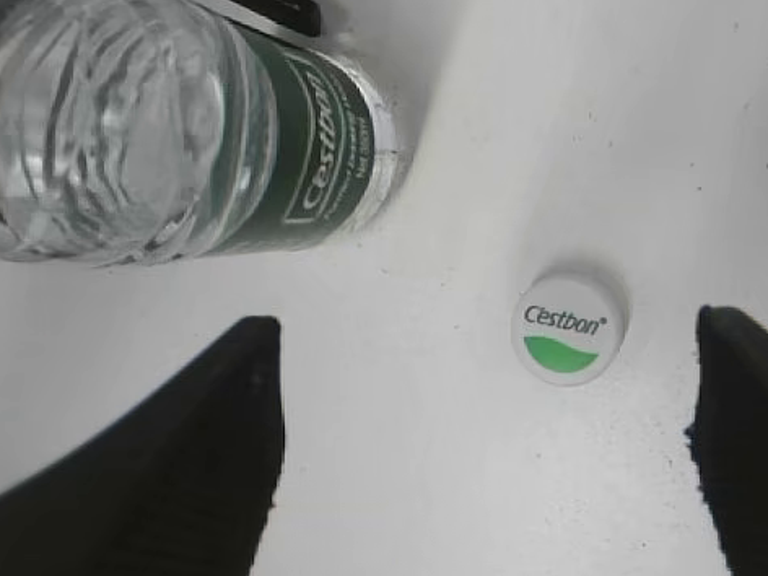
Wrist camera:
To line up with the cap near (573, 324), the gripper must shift right.
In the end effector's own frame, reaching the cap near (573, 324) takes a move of 2.6 cm to the right, 5.1 cm down and 9.3 cm forward.
